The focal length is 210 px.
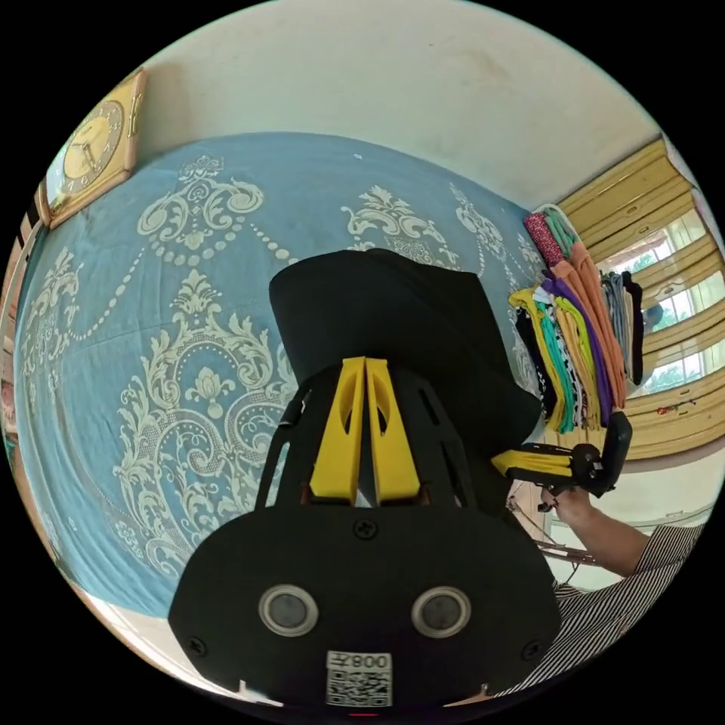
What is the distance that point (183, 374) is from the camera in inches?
7.92

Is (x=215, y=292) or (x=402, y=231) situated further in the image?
(x=402, y=231)

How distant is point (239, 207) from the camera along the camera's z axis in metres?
0.261

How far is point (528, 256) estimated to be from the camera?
0.667 metres

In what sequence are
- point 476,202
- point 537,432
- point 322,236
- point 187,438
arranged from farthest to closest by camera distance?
point 476,202
point 537,432
point 322,236
point 187,438

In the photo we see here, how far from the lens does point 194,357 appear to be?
21.0cm

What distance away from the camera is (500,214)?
665mm

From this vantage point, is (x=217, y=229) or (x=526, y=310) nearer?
(x=217, y=229)

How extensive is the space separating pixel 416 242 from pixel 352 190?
18.0 cm

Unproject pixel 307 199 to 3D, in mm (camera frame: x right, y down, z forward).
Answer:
(-107, -316, 311)

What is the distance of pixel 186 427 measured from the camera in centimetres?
19.2

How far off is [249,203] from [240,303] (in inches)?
8.20

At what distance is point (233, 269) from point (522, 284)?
788mm

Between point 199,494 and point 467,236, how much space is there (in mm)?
772

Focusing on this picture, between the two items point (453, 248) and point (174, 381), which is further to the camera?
point (453, 248)

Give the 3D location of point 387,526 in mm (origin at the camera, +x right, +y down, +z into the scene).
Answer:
(6, 42, 47)

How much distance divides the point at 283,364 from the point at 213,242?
0.230 metres

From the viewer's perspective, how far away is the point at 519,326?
1.543ft

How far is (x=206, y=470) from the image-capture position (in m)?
0.189

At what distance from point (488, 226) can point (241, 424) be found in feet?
2.884

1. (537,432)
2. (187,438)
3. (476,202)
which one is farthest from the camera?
(476,202)

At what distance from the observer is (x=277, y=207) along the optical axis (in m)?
0.287

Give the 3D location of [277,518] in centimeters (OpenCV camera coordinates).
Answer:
(-2.5, 4.2, 4.8)
